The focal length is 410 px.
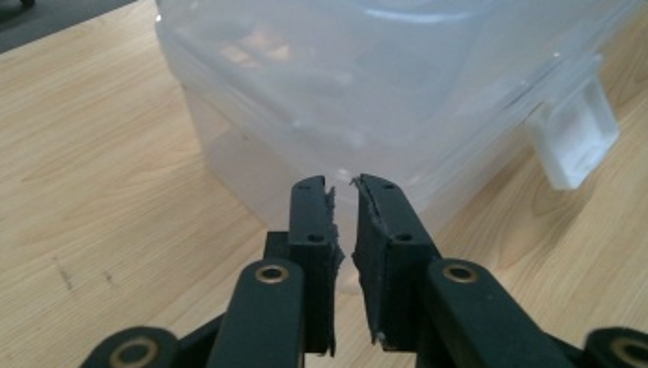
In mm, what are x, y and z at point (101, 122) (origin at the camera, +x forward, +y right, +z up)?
(331, -188, 52)

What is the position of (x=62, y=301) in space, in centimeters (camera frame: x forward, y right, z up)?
(23.5, -15.9, -7.1)

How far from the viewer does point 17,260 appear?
250 millimetres

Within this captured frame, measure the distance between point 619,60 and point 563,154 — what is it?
0.249 metres

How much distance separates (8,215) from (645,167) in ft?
1.562

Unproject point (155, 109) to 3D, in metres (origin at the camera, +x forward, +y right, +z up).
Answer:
(0.344, -0.146, 0.065)

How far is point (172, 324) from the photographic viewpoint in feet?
0.758

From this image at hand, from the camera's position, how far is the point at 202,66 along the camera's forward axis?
0.686 ft

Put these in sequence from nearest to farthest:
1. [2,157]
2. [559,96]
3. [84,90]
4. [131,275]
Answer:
1. [559,96]
2. [131,275]
3. [2,157]
4. [84,90]

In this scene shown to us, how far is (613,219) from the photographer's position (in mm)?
294

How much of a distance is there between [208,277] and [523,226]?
0.215 meters

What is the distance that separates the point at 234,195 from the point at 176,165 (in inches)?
2.20

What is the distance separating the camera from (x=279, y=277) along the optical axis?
0.226ft

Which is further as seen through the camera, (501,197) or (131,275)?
(501,197)

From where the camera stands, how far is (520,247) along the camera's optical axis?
0.276 m

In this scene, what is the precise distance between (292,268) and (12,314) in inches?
9.73

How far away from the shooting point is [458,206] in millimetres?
282

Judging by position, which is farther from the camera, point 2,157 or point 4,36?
point 4,36

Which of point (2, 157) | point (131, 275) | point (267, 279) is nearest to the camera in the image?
point (267, 279)

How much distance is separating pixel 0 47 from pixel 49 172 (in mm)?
1447

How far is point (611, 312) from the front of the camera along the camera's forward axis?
251 mm

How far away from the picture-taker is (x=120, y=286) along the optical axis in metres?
0.243

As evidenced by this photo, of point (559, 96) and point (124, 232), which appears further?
point (124, 232)
